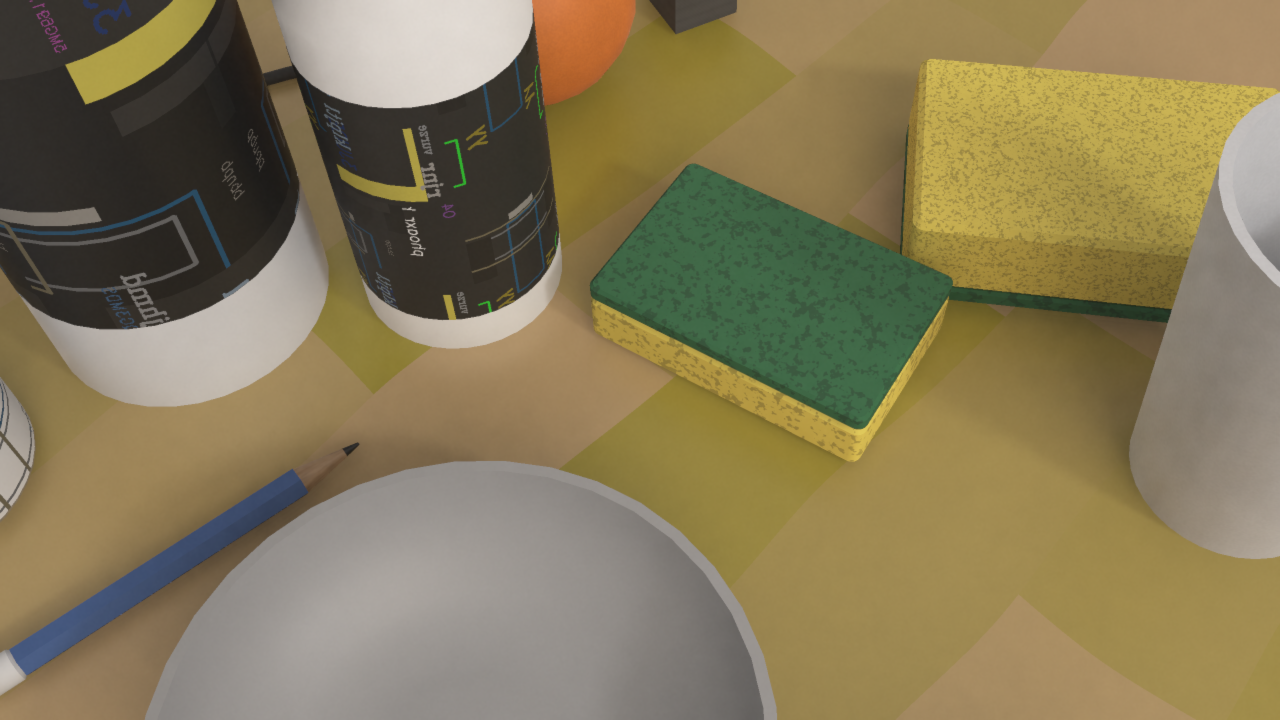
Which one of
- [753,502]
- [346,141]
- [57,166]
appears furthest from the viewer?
[753,502]

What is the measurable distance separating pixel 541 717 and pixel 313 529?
76 mm

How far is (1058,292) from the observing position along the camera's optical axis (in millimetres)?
398

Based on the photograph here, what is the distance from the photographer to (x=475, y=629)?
34.5cm

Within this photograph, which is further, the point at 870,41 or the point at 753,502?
the point at 870,41

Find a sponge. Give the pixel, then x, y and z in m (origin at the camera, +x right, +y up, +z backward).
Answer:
(1062, 183), at (0.128, 0.053, -0.391)

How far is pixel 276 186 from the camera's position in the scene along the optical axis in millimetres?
367

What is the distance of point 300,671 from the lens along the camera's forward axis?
0.332 metres

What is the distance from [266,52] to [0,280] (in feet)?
0.420

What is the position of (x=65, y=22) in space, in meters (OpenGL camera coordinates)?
(-0.125, 0.073, -0.280)

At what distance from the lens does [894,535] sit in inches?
14.30

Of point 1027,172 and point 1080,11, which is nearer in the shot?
point 1027,172

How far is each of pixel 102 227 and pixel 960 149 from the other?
0.813 ft

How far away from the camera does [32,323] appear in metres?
0.414

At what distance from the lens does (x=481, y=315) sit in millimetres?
392

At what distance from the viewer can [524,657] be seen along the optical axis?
1.119ft

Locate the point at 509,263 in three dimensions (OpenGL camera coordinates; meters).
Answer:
(-0.038, 0.028, -0.380)

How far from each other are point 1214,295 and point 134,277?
0.885 feet
